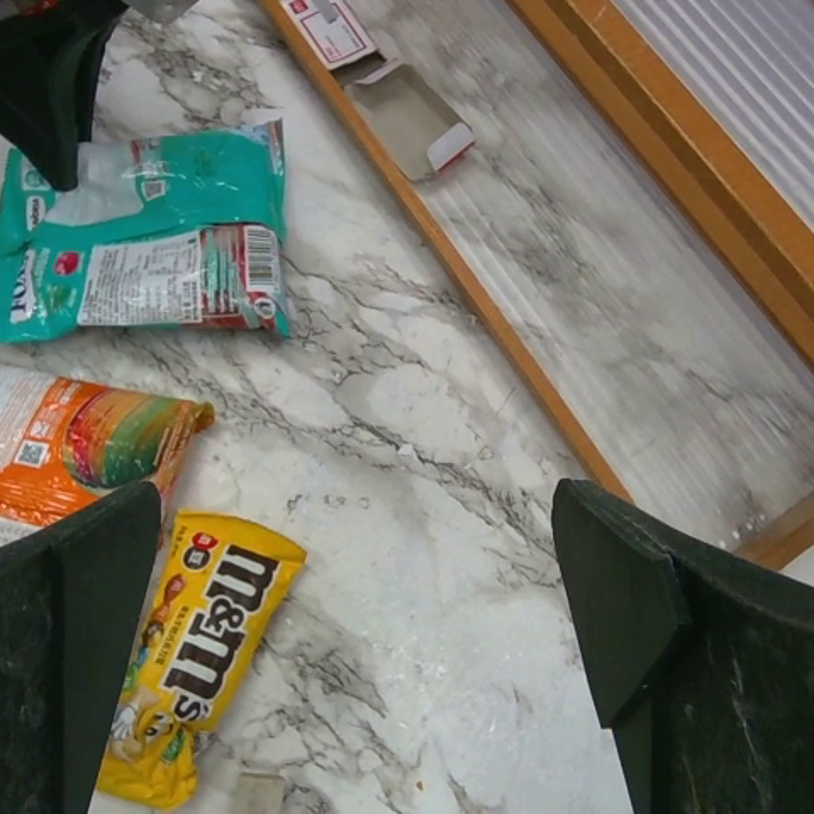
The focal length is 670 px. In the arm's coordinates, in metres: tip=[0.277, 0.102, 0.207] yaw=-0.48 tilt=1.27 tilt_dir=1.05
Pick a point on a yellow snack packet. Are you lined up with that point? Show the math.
Yellow snack packet: pixel (231, 568)
Going straight down, the gripper lands at: (314, 596)
Error right in the picture ≈ -0.039 m
Error up in the picture ≈ 0.009 m
Picture right, in the arm's axes = (cos(yaw), sin(yaw)) = (cos(-0.48), sin(-0.48)) = (0.887, -0.462)
Picture up, in the arm's axes = (-sin(yaw), cos(yaw)) = (0.462, 0.887)
Move = error right × picture right + error up × picture up = -0.039 × (0.887, -0.462) + 0.009 × (0.462, 0.887) = (-0.030, 0.026) m
New position = tip + move = (0.277, 0.102) + (-0.030, 0.026) = (0.247, 0.128) m
Distance to move = √((-0.030)² + 0.026²) = 0.040 m
Lined up (within 0.02 m)? 0.040 ≥ 0.02, so no
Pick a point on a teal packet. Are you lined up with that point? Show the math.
Teal packet: pixel (167, 236)
Going straight down, the gripper lands at: (314, 596)
Error right in the picture ≈ -0.083 m
Error up in the picture ≈ 0.178 m
Picture right, in the arm's axes = (cos(yaw), sin(yaw)) = (cos(-0.48), sin(-0.48)) = (0.887, -0.462)
Picture up, in the arm's axes = (-sin(yaw), cos(yaw)) = (0.462, 0.887)
Move = error right × picture right + error up × picture up = -0.083 × (0.887, -0.462) + 0.178 × (0.462, 0.887) = (0.009, 0.196) m
New position = tip + move = (0.277, 0.102) + (0.009, 0.196) = (0.286, 0.298) m
Distance to move = √(0.009² + 0.196²) = 0.196 m
Lined up (within 0.02 m)? 0.196 ≥ 0.02, so no
